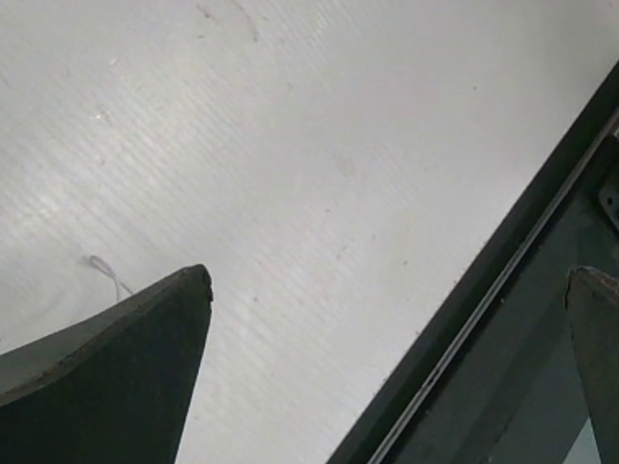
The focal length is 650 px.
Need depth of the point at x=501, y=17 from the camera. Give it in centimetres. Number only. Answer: 44.8
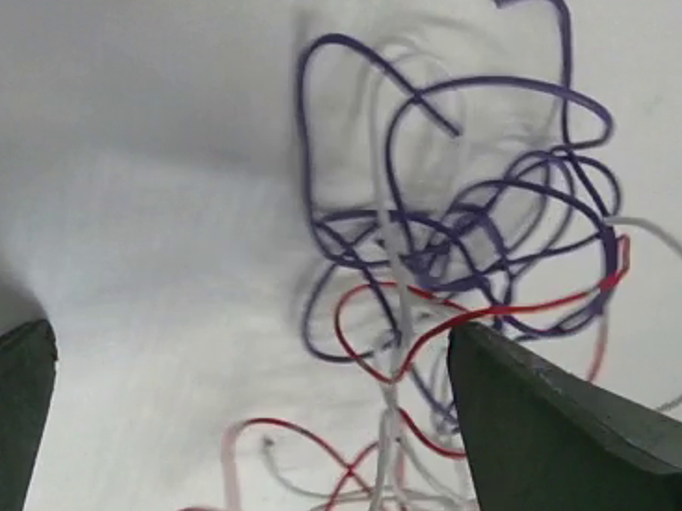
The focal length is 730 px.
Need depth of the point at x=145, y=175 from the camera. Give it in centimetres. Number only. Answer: 13.4
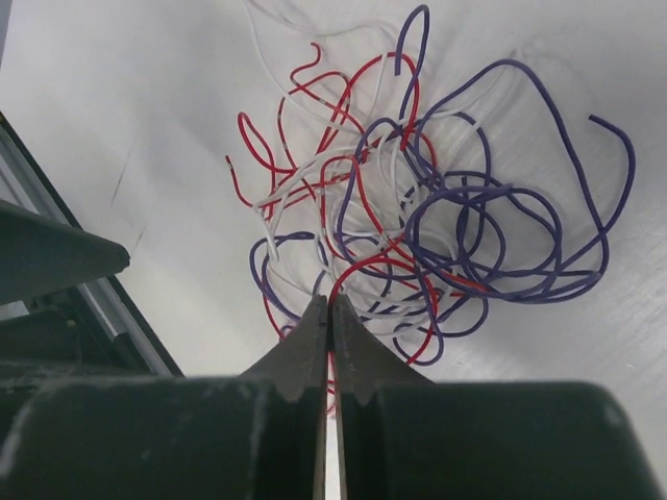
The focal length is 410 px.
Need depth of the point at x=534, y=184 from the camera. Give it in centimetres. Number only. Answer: 14.9
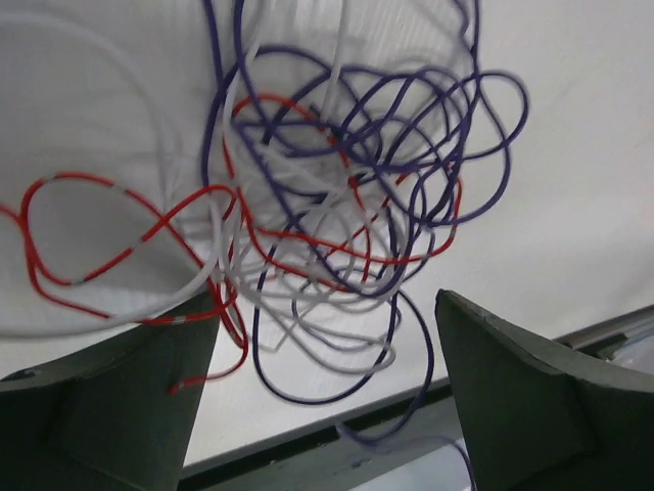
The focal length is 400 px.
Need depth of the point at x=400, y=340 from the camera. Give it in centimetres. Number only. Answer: 23.7
